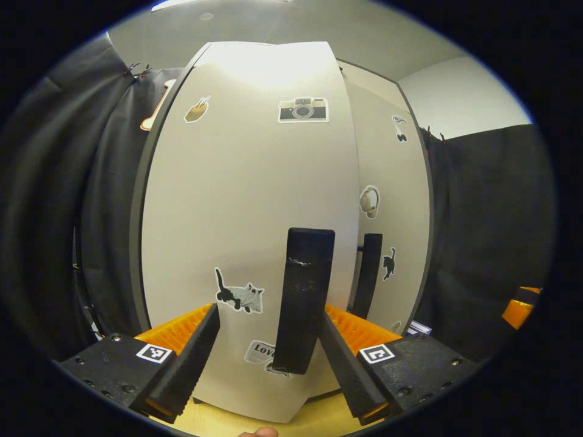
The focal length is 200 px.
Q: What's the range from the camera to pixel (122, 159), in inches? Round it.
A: 17 inches or so.
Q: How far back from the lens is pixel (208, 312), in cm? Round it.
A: Pixel (208, 312) sits about 12 centimeters away.
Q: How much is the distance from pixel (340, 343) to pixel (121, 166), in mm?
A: Roughly 739 millimeters.
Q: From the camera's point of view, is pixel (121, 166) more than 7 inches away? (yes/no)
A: Yes.
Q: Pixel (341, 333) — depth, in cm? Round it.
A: 9 centimeters from the camera.
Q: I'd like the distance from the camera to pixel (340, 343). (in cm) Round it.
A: 8 centimeters, roughly.
